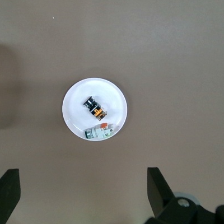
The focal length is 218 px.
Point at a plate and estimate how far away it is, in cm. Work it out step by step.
Pixel: (76, 109)
Edges: (62, 109), (127, 109)
Size in pixels = 127 - 62 = 65 px
Real size: about 18.6 cm
Distance from the camera = focal length * real size / size in pixels = 218 * 18.6 / 65 = 62.4 cm
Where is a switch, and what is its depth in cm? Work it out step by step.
Pixel: (96, 107)
Edges: (87, 100), (103, 117)
Size in pixels = sqrt((103 - 87)^2 + (117 - 100)^2) = 23 px
Real size: about 6.6 cm
Distance from the camera = focal length * real size / size in pixels = 218 * 6.6 / 23 = 62.6 cm
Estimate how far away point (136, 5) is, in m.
0.58
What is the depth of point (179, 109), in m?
0.62
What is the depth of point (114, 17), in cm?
58.9
